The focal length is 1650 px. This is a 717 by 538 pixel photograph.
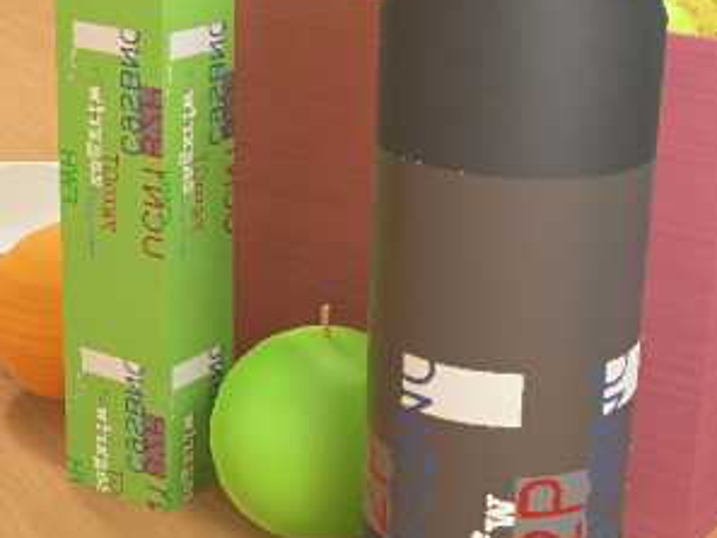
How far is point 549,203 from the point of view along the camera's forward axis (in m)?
0.410

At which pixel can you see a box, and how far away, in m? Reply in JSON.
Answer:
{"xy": [146, 189], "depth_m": 0.520}

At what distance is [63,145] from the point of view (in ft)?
1.755

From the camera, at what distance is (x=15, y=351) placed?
0.610m

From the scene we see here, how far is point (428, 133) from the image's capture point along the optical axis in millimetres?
413

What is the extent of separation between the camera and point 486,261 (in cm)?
41.6

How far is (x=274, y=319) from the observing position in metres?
0.605

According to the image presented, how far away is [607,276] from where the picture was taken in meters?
0.424
